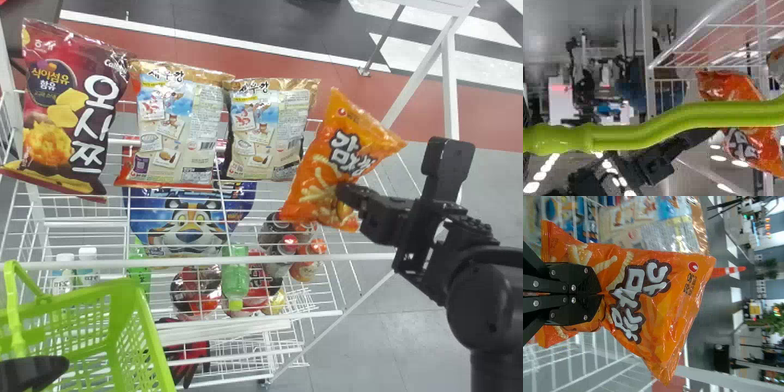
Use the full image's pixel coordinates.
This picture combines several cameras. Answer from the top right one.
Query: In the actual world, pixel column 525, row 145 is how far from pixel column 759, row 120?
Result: 9.1 cm
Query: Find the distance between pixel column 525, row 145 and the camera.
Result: 14.6 cm
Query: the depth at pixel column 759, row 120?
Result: 14.9 cm
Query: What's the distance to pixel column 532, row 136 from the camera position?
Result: 14.6 cm
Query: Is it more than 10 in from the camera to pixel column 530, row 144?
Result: no
